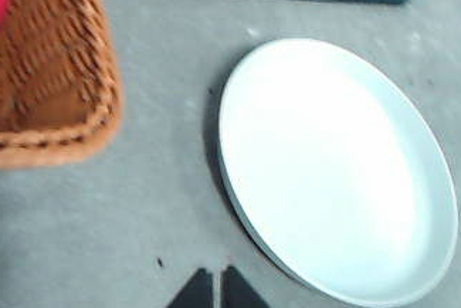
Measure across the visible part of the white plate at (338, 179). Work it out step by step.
True span: about 18.6 cm
Edge pixels: (234, 72), (440, 278)
Span in pixels = sqrt((440 - 234)^2 + (278 - 72)^2) = 291 px
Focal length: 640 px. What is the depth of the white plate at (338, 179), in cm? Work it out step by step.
Depth = focal length * true span / span in pixels = 640 * 18.6 / 291 = 40.9 cm
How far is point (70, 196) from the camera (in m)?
0.34
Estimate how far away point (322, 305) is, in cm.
38.0
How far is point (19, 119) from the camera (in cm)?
33.0
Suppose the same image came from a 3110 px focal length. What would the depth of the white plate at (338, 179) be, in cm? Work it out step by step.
Depth = focal length * true span / span in pixels = 3110 * 18.6 / 291 = 198.8 cm
